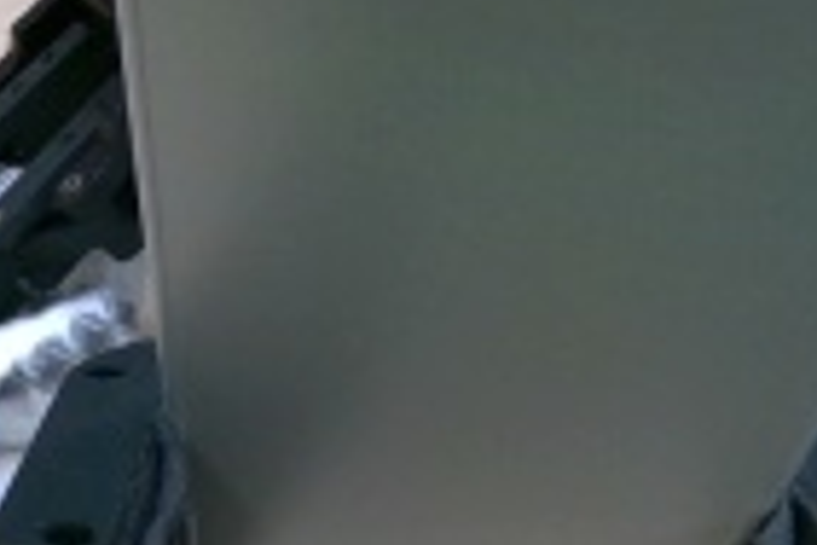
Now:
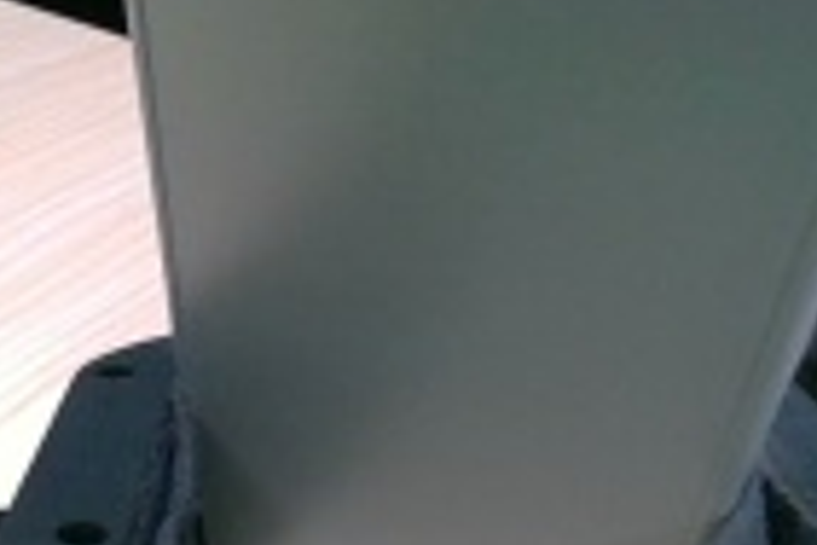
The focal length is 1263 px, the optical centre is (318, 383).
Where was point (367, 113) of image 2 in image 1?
moved
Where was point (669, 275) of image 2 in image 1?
moved
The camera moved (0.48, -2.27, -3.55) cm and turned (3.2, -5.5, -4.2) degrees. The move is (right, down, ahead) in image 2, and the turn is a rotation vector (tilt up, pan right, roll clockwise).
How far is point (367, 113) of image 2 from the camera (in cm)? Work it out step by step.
In image 1: it moved, so can't triangulate
Estimated depth ≈ 6.5 cm
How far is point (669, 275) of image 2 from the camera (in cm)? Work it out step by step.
In image 1: it moved, so can't triangulate
Estimated depth ≈ 6.5 cm
